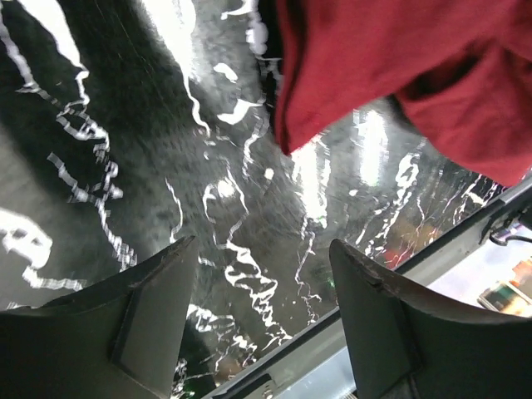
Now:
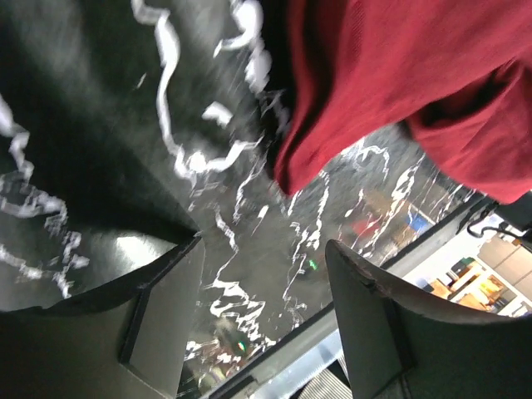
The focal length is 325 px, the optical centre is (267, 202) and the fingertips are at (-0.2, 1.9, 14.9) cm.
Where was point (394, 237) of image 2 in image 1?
[407, 233]
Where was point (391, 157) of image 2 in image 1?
[389, 138]
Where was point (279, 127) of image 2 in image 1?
[278, 91]
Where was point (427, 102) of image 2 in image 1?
[411, 76]
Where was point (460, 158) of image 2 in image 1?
[453, 136]
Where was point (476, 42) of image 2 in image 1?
[447, 16]
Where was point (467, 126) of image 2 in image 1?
[454, 101]
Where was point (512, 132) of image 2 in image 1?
[501, 111]
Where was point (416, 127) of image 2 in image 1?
[405, 102]
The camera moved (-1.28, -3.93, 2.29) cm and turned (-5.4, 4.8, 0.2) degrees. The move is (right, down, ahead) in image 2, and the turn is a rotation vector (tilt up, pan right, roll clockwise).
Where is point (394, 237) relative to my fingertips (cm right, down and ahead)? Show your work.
Match in image 1: (407, 233)
Lens distortion: small
Without the rotation = (407, 233) rotated by (5.4, -4.8, -0.2) degrees = (375, 201)
Disparity in y = 201 - 237 = -36 px
Pixels from centre = 201 - 202 = -1 px
Depth = (focal length * move down - pixels from centre * move ahead) / disparity = (325 * (-3.93) - (-1) * 2.29) / (-36) = (-1277.25 - (-2.29)) / (-36) = -1274.96 / (-36) = 35.4 cm
Right of the camera = (x - centre x) * depth / focal length = (394 - 267) * 35.4 / 325 = 13.8 cm
Down from the camera = (y - centre y) * depth / focal length = (237 - 202) * 35.4 / 325 = 3.8 cm
Offset = (right, down, depth) - fingertips = (13.8, 3.8, 35.4) - (-0.2, 1.9, 14.9) = (14.0, 1.9, 20.5) cm
If I closed now, would that point be between the fingertips? no
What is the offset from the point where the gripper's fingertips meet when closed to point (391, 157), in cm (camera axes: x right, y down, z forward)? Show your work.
Match in image 1: (389, 138)
Lens distortion: small
Without the rotation = (389, 138) rotated by (5.4, -4.8, -0.2) degrees = (361, 107)
Disparity in y = 107 - 157 = -50 px
Pixels from centre = 107 - 202 = -95 px
Depth = (focal length * move down - pixels from centre * move ahead) / disparity = (325 * (-3.93) - (-95) * 2.29) / (-50) = (-1277.25 - (-217.55)) / (-50) = -1059.7 / (-50) = 21.2 cm
Right of the camera = (x - centre x) * depth / focal length = (391 - 267) * 21.2 / 325 = 8.1 cm
Down from the camera = (y - centre y) * depth / focal length = (157 - 202) * 21.2 / 325 = -2.9 cm
Offset = (right, down, depth) - fingertips = (8.1, -2.9, 21.2) - (-0.2, 1.9, 14.9) = (8.3, -4.8, 6.3) cm
If I closed now, would that point be between the fingertips? no
